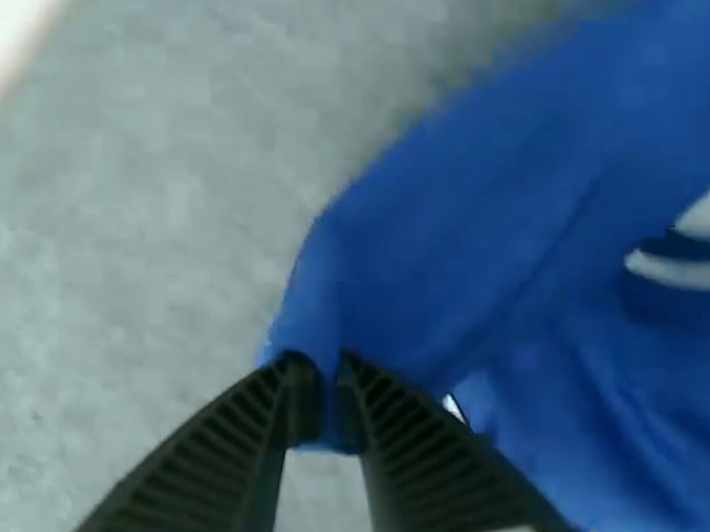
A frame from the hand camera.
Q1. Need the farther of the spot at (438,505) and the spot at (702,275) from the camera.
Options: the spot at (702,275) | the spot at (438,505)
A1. the spot at (702,275)

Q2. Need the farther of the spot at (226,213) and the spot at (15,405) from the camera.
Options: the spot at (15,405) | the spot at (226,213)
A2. the spot at (15,405)

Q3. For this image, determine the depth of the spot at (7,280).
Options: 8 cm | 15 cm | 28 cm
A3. 28 cm

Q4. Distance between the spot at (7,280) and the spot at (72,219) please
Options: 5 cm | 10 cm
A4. 5 cm

